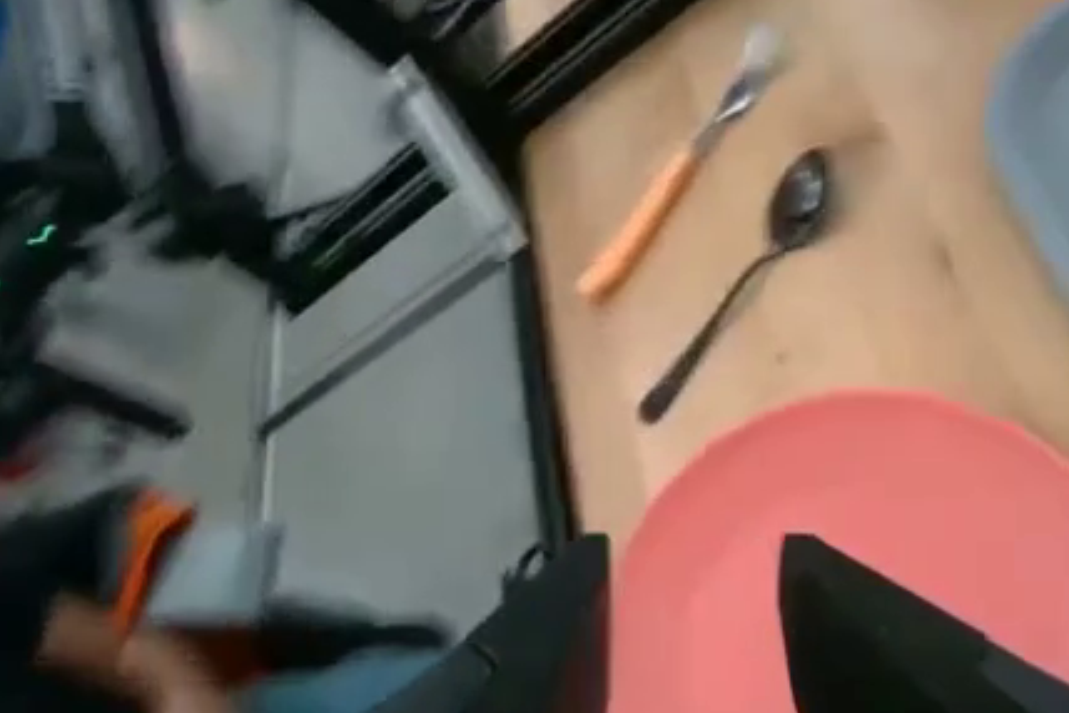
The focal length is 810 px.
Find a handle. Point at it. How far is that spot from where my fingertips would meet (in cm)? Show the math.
Where the fingertips would meet: at (701, 570), depth ≈ 10.9 cm
Handle: at (616, 260), depth ≈ 51.1 cm
Ahead = object depth - fingertip depth = 51.1 - 10.9 = 40.2 cm
Right of the fingertips ≈ -1.4 cm
Down from the fingertips ≈ -12.7 cm
Distance = √(ahead² + right² + down²) = √(40.2² + (-1.4)² + (-12.7)²) = 42.2 cm
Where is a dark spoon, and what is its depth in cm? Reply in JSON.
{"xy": [801, 203], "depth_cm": 43.5}
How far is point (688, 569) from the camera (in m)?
0.41
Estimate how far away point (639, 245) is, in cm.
50.9
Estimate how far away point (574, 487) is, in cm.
48.2
